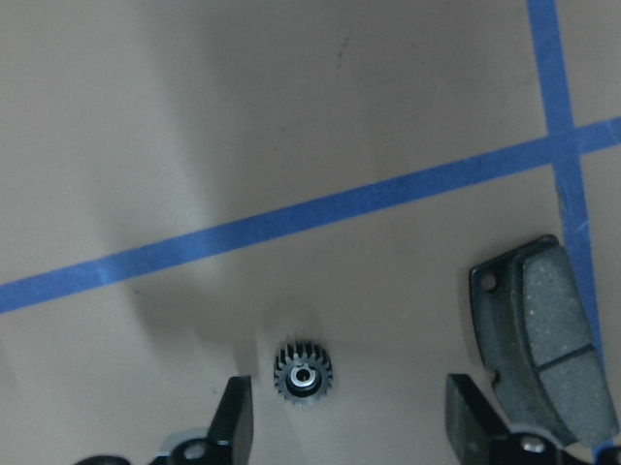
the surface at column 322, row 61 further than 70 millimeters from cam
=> yes
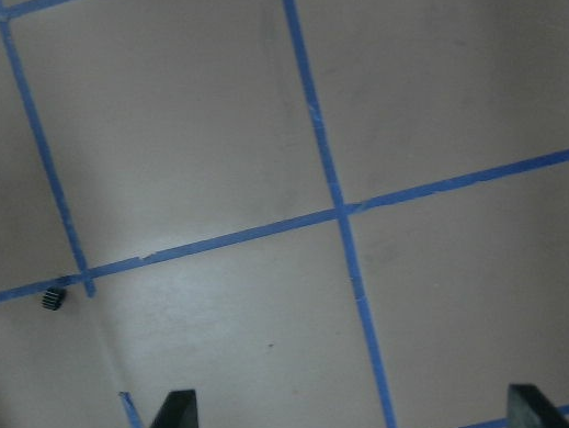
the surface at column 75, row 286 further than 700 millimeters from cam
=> no
